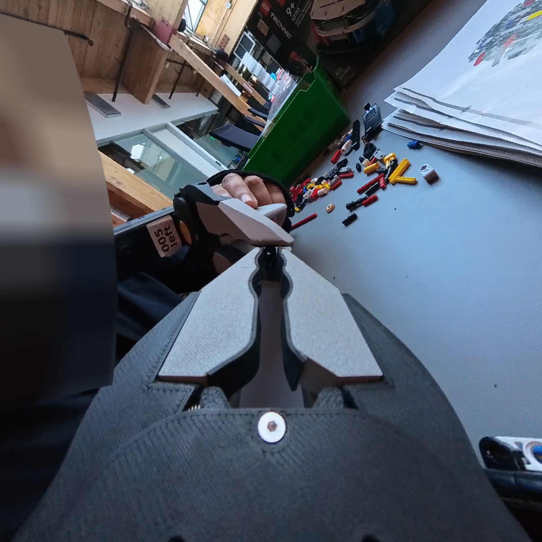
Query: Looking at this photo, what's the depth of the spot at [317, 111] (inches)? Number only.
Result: 15.8
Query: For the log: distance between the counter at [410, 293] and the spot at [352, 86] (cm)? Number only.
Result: 61.2
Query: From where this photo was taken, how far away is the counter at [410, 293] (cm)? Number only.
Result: 14.3
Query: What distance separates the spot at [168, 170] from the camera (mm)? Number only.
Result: 4256
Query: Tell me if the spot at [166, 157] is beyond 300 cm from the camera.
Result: Yep
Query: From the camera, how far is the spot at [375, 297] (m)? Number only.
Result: 0.163
